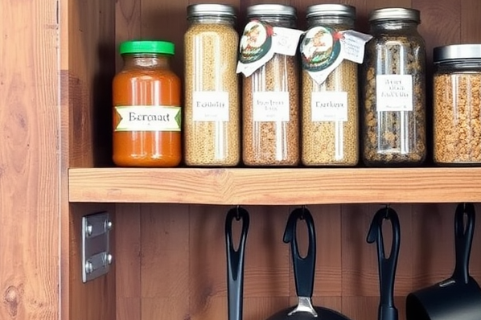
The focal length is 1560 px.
So is the jar of orange sauce at 146,107 further from the camera than 2.5 feet, would you say?

Yes.

Work out how far pixel 221,219 is from the camera's viewpoint. Answer in a sentence.

I'd estimate 5.5 feet.

please estimate depth for the spice jar at 211,87
Tell me briefly.

5.0 feet from the camera.

Work out how far the jar of orange sauce at 146,107 is from the spice jar at 211,87. Answer in a sentence.

It comes to 0.2 feet.

Pixel 67,164 — depth? Tell me briefly.

Approximately 4.9 feet.

Measure the straight-line distance from pixel 221,219 to pixel 51,249. Tell me briefly.

About 0.7 feet, straight-line.

depth from camera for pixel 51,249
Answer in a sentence.

Its depth is about 4.9 feet.

Could you tell me how far apart pixel 166,108 and pixel 67,164 really are? Tell me briefly.

Just about 0.4 feet.

